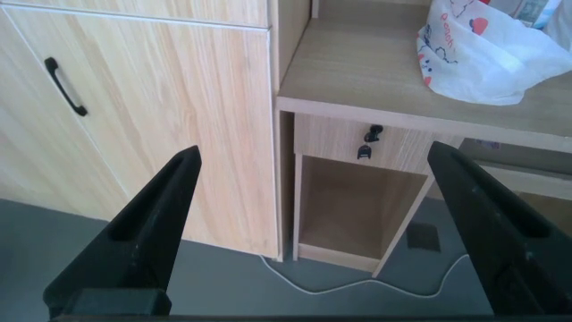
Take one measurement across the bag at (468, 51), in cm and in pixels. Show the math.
True span ~ 21.2 cm
Edge pixels: (422, 29), (535, 83)
Span in the image = sqrt((535 - 422)**2 + (83 - 29)**2) = 125 px
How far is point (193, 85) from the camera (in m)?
0.50
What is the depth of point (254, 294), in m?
0.94
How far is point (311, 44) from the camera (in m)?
0.59
